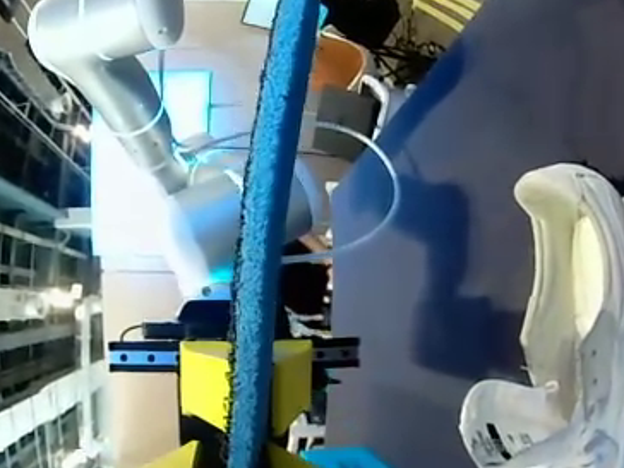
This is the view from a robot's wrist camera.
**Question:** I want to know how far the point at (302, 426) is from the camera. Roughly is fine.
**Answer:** 147cm.

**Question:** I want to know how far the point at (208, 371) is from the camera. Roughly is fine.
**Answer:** 10cm.

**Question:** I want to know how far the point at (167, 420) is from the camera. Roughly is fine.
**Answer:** 207cm.

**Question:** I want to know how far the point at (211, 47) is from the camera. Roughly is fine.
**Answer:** 226cm.

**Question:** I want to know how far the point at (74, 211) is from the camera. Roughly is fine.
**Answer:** 507cm.

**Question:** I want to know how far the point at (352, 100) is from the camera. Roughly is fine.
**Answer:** 150cm.

